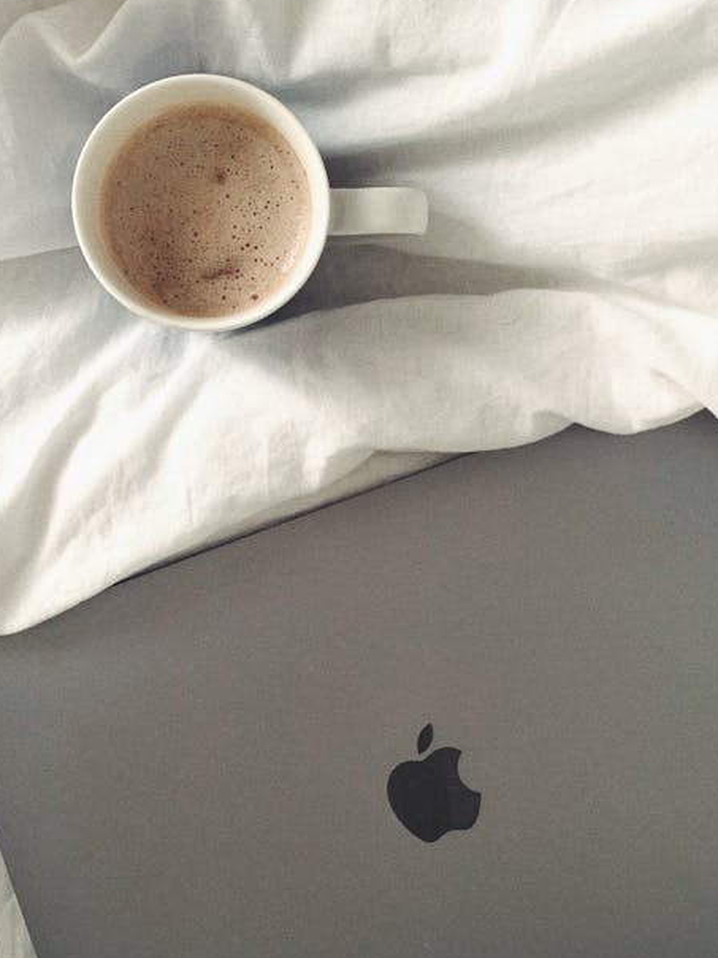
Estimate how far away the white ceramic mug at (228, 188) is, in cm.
62.2
